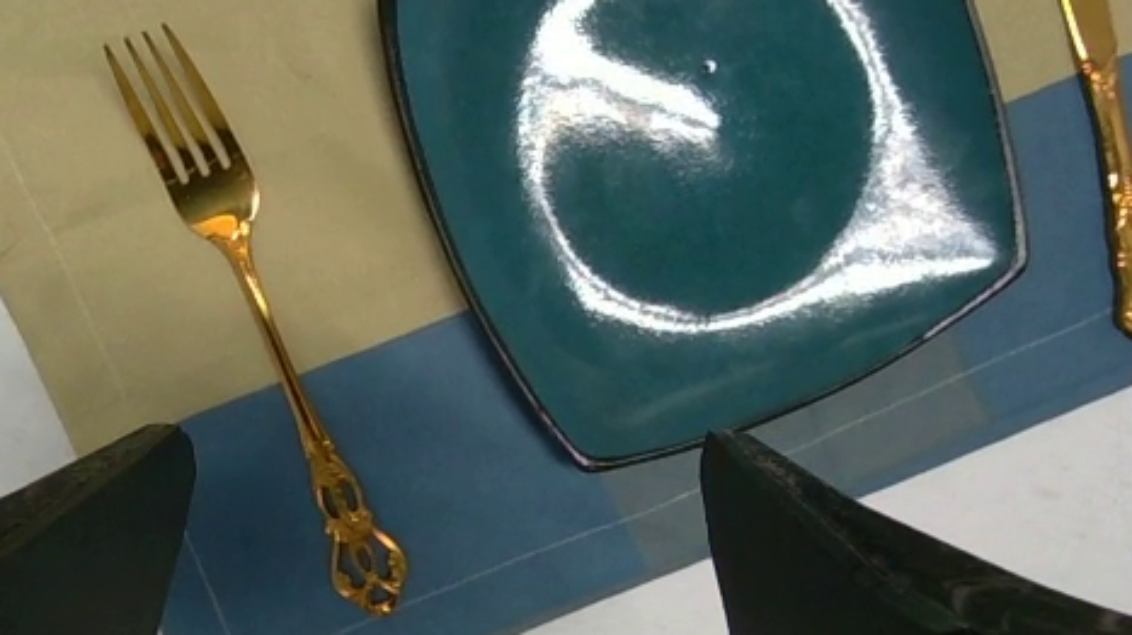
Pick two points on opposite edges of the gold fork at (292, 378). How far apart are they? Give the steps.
True size ≈ 20.5 cm
Edge pixels: (144, 35), (392, 609)
Size in pixels = √((392 − 144)² + (609 − 35)²) = 625 px
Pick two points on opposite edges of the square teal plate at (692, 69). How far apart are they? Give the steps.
True size ≈ 18.4 cm
Edge pixels: (438, 231), (972, 18)
Size in pixels = √((972 − 438)² + (231 − 18)²) = 575 px
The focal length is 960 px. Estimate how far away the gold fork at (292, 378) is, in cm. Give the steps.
Distance = focal length × true size ÷ size in pixels = 960 × 20.5 ÷ 625 = 31.5 cm
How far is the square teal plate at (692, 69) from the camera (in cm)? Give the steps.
Distance = focal length × true size ÷ size in pixels = 960 × 18.4 ÷ 575 = 30.7 cm
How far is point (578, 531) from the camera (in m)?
0.336
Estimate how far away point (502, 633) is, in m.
0.340
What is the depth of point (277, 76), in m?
0.297
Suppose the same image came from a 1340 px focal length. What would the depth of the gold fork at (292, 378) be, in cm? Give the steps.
Distance = focal length × true size ÷ size in pixels = 1340 × 20.5 ÷ 625 = 44.0 cm
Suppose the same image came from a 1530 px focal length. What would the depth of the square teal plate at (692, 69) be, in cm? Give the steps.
Distance = focal length × true size ÷ size in pixels = 1530 × 18.4 ÷ 575 = 49.0 cm
